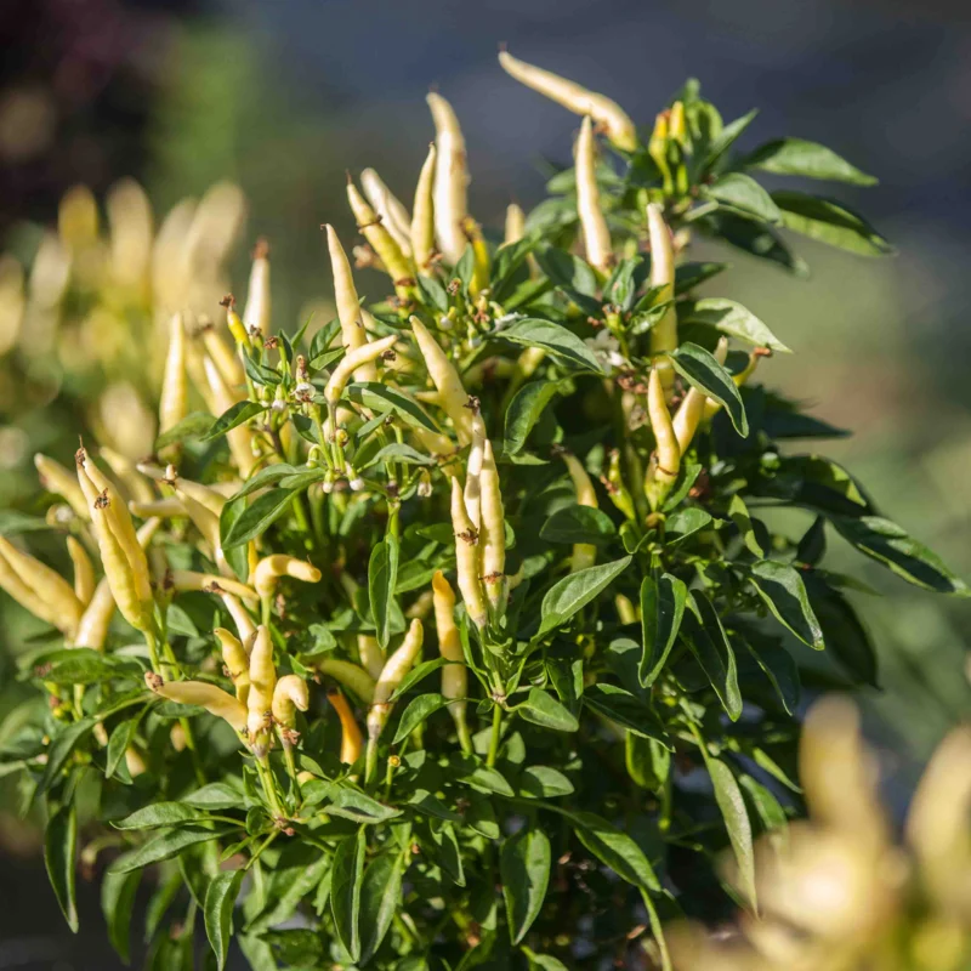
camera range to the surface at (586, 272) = 59.5cm
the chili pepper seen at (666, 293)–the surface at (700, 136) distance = 10.0cm
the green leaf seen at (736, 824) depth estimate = 55.7cm
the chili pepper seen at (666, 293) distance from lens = 57.2cm
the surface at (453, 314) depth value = 57.1cm
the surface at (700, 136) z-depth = 64.4cm
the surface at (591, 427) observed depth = 61.9cm
